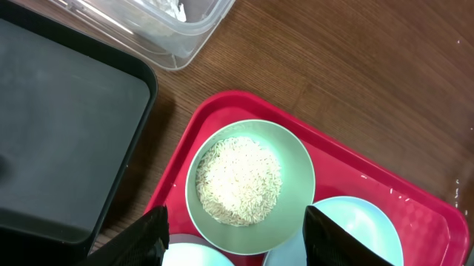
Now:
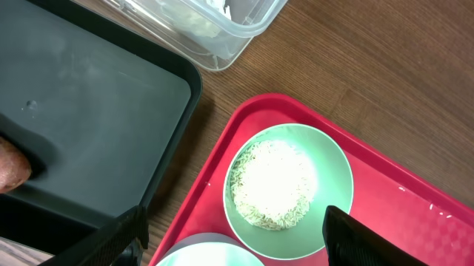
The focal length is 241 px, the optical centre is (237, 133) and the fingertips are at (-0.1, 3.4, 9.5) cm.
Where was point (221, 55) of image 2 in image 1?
[179, 53]
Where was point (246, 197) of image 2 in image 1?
[212, 195]
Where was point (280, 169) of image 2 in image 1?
[245, 165]
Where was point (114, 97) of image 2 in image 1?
[66, 101]
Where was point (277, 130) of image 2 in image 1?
[240, 127]
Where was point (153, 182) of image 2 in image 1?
[114, 188]
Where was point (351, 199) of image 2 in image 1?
[314, 189]
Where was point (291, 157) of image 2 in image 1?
[255, 153]
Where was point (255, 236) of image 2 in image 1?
[222, 234]
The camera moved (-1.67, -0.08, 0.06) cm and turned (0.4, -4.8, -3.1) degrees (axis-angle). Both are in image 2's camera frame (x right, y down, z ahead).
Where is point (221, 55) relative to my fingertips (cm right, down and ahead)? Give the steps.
Match in image 1: (179, 53)
Lens distortion: small
With the camera's turn undone = (179, 53) rotated by (-0.4, 4.8, 3.1) degrees = (204, 54)
Shift in x = 204 - 221 = -17 px
Pixels from centre = 204 - 237 = -33 px
Depth = (focal length × move right - pixels from centre × move ahead) / shift = (241 × (-1.67) - (-33) × 0.06) / (-17) = (-402.47 - (-1.98)) / (-17) = -400.49 / (-17) = 23.6 cm
Right of the camera = (x - centre x) × depth / focal length = (221 - 237) × 23.6 / 241 = -1.6 cm
Down from the camera = (y - centre y) × depth / focal length = (55 - 133) × 23.6 / 241 = -7.6 cm
Offset = (right, down, depth) - fingertips = (-1.6, -7.6, 23.6) - (-0.1, 3.4, 9.5) = (-1.5, -11.0, 14.1) cm
Would the fingertips close on that exact spot? no
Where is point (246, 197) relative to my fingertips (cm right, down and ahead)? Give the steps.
Match in image 1: (212, 195)
Lens distortion: small
With the camera's turn undone = (212, 195) rotated by (-0.4, 4.8, 3.1) degrees = (229, 196)
Shift in x = 229 - 246 = -17 px
Pixels from centre = 229 - 237 = -8 px
Depth = (focal length × move right - pixels from centre × move ahead) / shift = (241 × (-1.67) - (-8) × 0.06) / (-17) = (-402.47 - (-0.48)) / (-17) = -401.99 / (-17) = 23.6 cm
Right of the camera = (x - centre x) × depth / focal length = (246 - 237) × 23.6 / 241 = 0.9 cm
Down from the camera = (y - centre y) × depth / focal length = (197 - 133) × 23.6 / 241 = 6.3 cm
Offset = (right, down, depth) - fingertips = (0.9, 6.3, 23.6) - (-0.1, 3.4, 9.5) = (1.0, 2.9, 14.1) cm
Would the fingertips close on that exact spot? no
